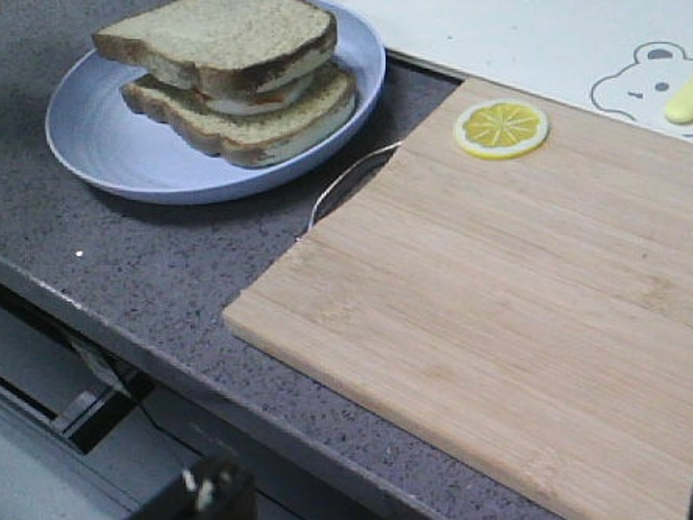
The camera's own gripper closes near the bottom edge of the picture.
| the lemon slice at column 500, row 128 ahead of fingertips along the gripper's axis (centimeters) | 38.0 |
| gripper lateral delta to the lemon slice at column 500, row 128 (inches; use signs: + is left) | -0.9 |
